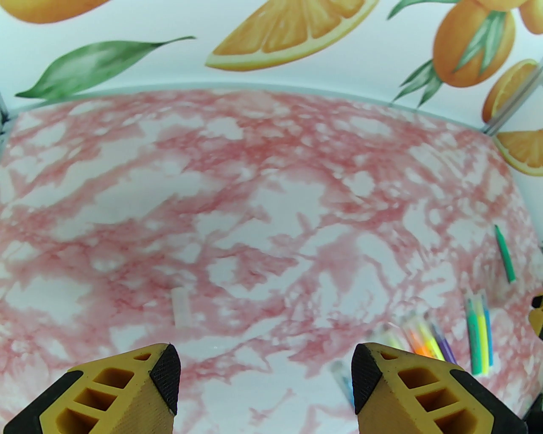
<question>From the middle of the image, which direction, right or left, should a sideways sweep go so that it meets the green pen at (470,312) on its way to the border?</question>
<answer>right</answer>
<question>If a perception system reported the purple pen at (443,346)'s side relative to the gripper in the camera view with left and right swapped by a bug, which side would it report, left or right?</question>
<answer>left</answer>
